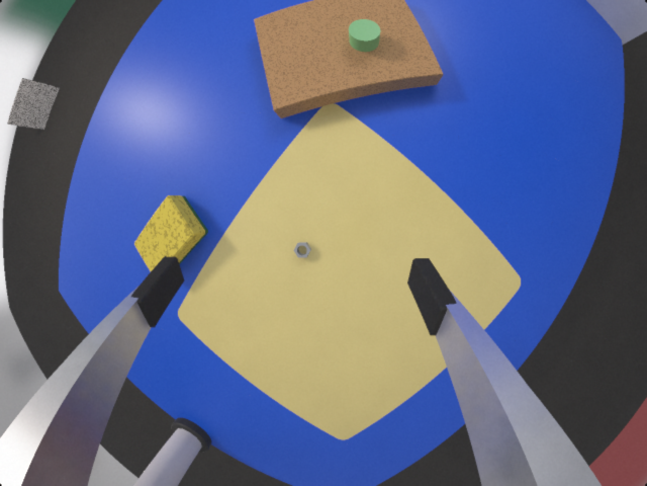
alignment move for the spot at pixel (410, 425)? I need it in m. A rough figure will do. Return JSON. Positive means right and up. -> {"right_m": 0.15, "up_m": -0.34}
camera image wise should i go up or down to be aiming at the cap
Return JSON. -> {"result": "up"}
Horizontal alignment with the box at pixel (329, 60) requires moving which way, left or right? Return JSON. -> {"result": "right"}
How deep is the nut relative to the fingertips, in the gripper's pointing direction? I need it in m. A rough figure will do. Return JSON. -> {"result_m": 0.16}
I need to point straight at the spot at pixel (476, 316). How much left/right, how much up/down? I need it in m. A rough figure will do. Return JSON. Positive means right and up. -> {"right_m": 0.20, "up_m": -0.16}
Current distance from fingertips to the sponge at pixel (171, 232)? I need it in m. A rough figure will do. Return JSON. -> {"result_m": 0.25}
Fingertips: closer than 0.2 m to the spot at pixel (206, 32)? Return JSON. -> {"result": false}
